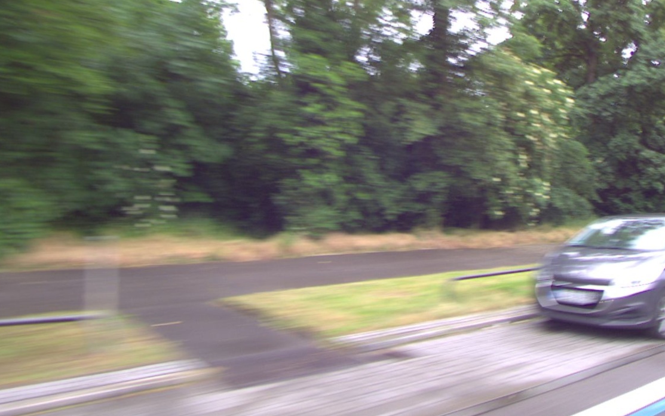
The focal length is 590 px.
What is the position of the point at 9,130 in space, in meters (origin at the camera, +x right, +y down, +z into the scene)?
(-5.36, -1.24, 10.17)

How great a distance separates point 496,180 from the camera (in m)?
17.7

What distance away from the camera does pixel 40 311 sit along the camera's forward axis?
7269 mm

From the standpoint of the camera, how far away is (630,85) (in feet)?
83.5

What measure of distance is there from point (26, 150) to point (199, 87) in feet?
14.6

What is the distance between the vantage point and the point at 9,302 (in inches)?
316

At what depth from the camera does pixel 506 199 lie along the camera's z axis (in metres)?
18.7

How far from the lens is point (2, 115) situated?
34.0 ft

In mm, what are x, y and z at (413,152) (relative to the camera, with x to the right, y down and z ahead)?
(2346, -1556, 17041)

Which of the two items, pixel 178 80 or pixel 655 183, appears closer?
pixel 178 80

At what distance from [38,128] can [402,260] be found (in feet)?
25.9

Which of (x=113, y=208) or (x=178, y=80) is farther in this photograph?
(x=178, y=80)

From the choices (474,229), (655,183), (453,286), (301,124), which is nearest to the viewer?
(453,286)

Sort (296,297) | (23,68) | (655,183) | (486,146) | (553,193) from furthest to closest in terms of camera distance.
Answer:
(655,183) → (553,193) → (486,146) → (23,68) → (296,297)

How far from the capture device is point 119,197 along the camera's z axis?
14.0 m

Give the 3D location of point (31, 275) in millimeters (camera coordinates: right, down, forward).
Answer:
(-4761, 1035, 9705)

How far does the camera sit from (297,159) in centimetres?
1387

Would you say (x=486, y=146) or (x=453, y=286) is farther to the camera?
(x=486, y=146)

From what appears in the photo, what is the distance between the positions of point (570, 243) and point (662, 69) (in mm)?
18889

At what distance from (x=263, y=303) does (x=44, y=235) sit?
4.82m

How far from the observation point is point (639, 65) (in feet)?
78.1

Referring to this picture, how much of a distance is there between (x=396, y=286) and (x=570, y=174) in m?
15.3

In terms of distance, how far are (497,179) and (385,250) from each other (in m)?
4.96
